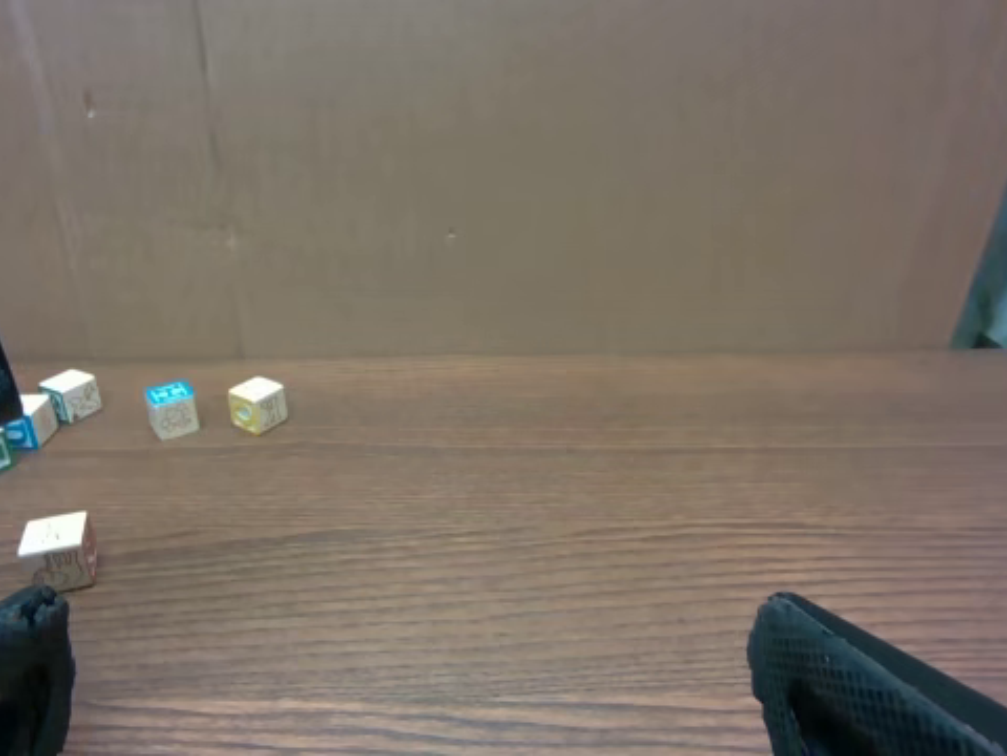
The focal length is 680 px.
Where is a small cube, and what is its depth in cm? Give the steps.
Position in the image: (256, 402)
Opposite edges: (229, 411), (283, 400)
Span in pixels = √((283 − 229)² + (411 − 400)²) = 55 px
Real span ≈ 4.1 cm
Distance = focal length × real span / span in pixels = 680 × 4.1 / 55 = 50.7 cm
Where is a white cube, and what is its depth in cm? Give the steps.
Position in the image: (38, 429)
Opposite edges: (31, 395), (31, 448)
Span in pixels = 448 − 395 = 53 px
Real span ≈ 3.8 cm
Distance = focal length × real span / span in pixels = 680 × 3.8 / 53 = 48.8 cm
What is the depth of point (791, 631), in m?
0.085
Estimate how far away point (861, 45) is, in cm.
52.8
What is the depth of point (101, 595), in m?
0.359
